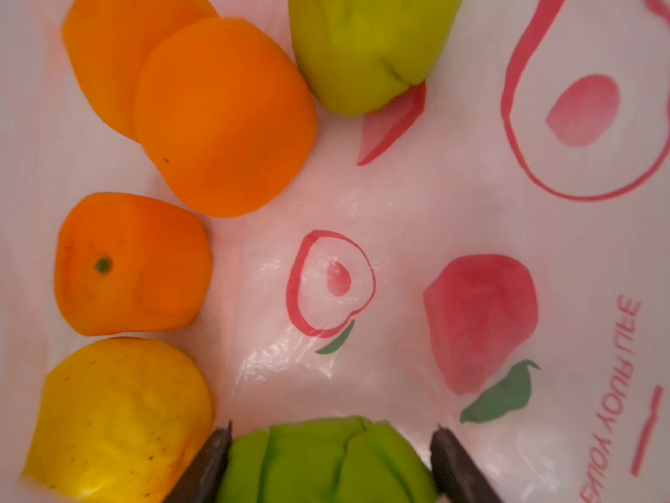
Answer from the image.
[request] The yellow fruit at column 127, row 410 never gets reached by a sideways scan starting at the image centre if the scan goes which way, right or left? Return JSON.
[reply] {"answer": "right"}
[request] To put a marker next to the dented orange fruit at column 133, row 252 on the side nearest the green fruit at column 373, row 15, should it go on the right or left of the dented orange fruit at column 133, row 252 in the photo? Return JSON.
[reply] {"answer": "right"}
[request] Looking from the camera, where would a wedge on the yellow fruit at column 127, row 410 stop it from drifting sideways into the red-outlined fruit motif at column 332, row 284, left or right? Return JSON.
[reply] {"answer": "right"}
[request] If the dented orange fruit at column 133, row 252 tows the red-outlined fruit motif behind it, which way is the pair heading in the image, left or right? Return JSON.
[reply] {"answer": "left"}
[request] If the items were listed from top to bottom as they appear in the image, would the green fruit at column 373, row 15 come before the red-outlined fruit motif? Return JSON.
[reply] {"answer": "yes"}
